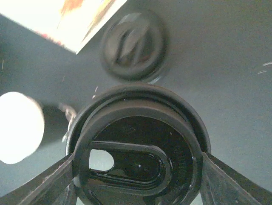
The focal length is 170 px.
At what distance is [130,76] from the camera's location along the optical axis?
0.621 ft

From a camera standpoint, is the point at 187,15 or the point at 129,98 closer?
the point at 129,98

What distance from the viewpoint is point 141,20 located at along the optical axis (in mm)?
184

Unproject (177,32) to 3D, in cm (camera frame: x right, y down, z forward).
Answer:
(7.2, -11.7, 27.8)

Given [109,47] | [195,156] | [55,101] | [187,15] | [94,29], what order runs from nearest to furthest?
1. [195,156]
2. [109,47]
3. [187,15]
4. [94,29]
5. [55,101]

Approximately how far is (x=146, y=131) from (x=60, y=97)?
0.297 m

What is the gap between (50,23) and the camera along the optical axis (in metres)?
0.223

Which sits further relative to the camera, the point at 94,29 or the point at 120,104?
the point at 94,29

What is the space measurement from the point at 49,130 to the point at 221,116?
0.322 m

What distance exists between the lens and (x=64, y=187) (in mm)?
73

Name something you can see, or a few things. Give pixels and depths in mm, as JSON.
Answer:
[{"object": "loose lid", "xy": [136, 128], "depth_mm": 86}]

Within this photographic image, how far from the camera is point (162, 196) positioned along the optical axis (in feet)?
0.300

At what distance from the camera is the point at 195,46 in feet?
0.882

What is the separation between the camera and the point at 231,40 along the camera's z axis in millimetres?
255

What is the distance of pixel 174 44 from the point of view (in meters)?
0.278

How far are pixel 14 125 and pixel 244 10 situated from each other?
0.375 metres

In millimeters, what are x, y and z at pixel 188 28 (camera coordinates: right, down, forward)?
(90, -124, 273)

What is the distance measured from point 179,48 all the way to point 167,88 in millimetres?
68
